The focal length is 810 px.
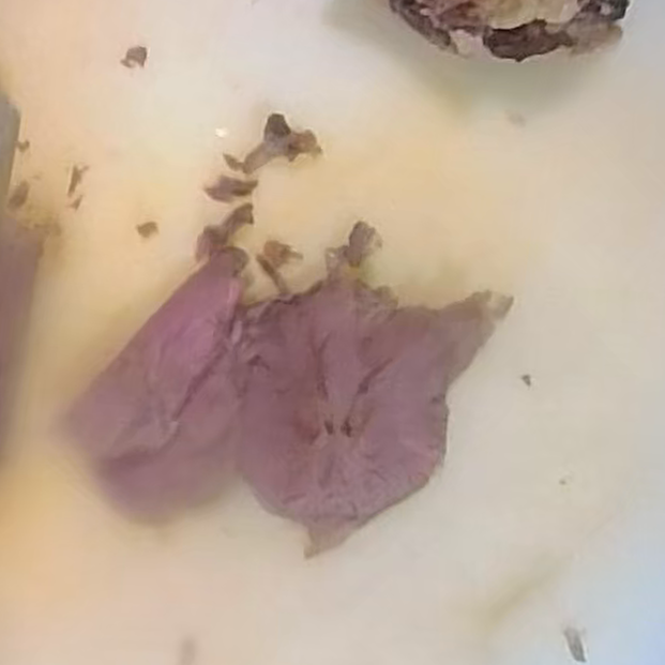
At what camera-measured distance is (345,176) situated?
0.863 feet

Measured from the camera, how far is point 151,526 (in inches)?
9.46

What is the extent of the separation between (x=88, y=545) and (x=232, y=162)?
0.415 ft

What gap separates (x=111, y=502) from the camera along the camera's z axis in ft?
0.786

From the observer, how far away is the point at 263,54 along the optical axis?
26.6 cm

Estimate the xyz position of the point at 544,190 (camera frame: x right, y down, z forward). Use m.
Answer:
(0.067, -0.046, 0.264)

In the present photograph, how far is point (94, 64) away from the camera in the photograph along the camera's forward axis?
0.868 ft

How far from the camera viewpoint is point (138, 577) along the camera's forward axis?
0.787 feet

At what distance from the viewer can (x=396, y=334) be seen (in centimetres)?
23.9

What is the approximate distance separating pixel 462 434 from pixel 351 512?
41 millimetres

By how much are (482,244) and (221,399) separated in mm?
96

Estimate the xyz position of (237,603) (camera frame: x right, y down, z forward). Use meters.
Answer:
(-0.029, 0.079, 0.239)

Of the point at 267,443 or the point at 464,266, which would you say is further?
the point at 464,266

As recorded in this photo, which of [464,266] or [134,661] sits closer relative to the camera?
[134,661]

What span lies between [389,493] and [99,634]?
94 mm

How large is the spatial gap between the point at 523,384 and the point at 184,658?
128 mm

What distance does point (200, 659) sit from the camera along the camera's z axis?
0.236 metres

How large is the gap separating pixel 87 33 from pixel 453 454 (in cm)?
18.3

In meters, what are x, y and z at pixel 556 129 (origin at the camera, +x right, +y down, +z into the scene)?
(0.071, -0.066, 0.266)

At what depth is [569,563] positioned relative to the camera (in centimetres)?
24.2
